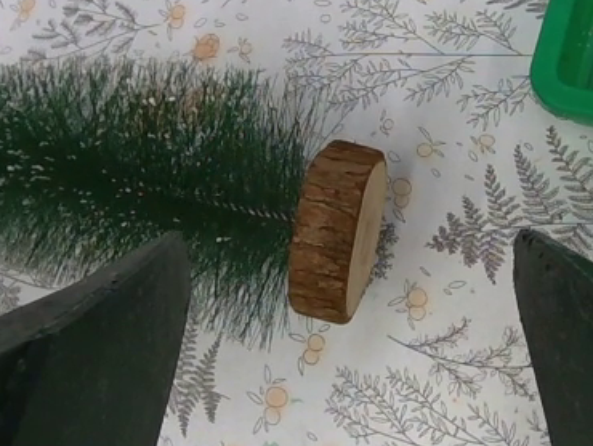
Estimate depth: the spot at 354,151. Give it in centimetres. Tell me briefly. About 27.5 centimetres from the camera.
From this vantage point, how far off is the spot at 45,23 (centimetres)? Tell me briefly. 47.3 centimetres from the camera.
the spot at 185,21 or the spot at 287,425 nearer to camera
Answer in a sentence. Pretty sure it's the spot at 287,425.
